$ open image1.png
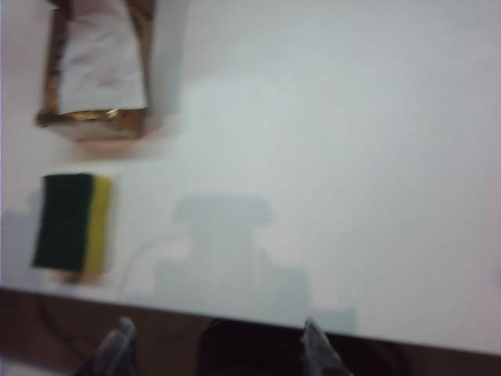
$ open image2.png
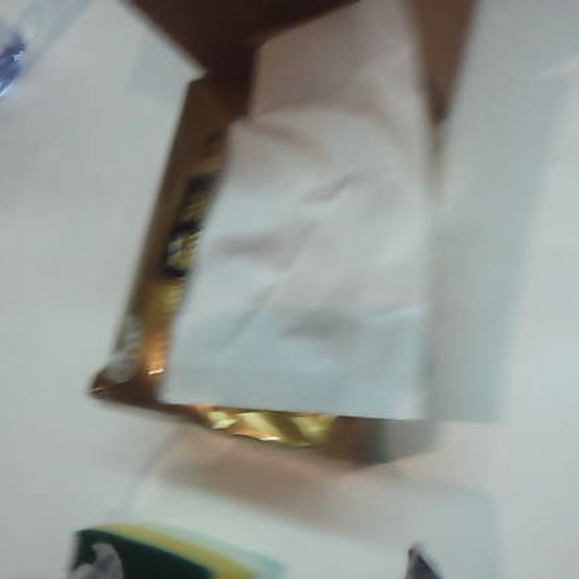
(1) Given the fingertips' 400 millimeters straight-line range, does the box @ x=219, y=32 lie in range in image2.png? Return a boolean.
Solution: true
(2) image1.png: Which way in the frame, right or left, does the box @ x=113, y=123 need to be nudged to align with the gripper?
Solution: right
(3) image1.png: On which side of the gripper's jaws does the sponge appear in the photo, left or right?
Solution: left
